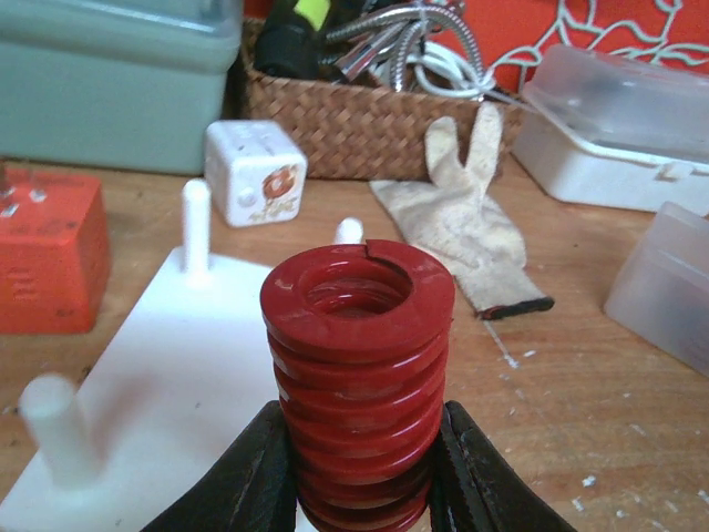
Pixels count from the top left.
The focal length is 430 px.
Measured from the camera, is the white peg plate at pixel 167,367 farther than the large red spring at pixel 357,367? Yes
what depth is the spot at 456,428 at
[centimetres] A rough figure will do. 8 centimetres
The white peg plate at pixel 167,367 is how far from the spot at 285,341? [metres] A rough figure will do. 0.16 metres
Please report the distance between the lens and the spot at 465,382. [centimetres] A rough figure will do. 26 centimetres
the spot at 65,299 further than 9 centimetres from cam Yes
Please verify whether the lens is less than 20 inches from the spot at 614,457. Yes
